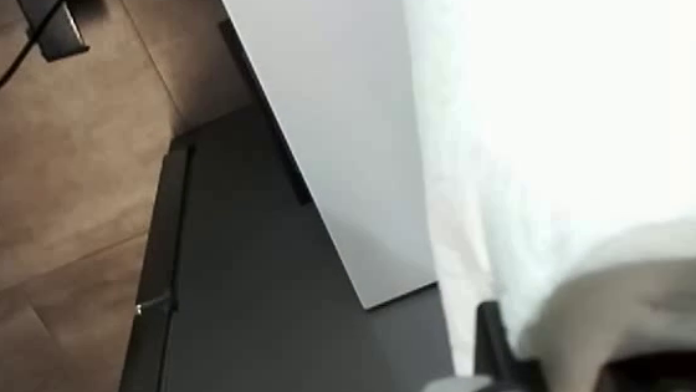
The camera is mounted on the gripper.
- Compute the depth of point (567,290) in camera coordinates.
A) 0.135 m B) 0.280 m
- A
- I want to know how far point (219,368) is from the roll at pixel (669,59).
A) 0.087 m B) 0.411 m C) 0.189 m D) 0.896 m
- D
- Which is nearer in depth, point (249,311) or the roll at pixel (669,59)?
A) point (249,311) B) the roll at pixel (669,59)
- B
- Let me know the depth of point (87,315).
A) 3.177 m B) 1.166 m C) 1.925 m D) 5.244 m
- C
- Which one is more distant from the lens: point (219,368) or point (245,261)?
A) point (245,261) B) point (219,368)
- A
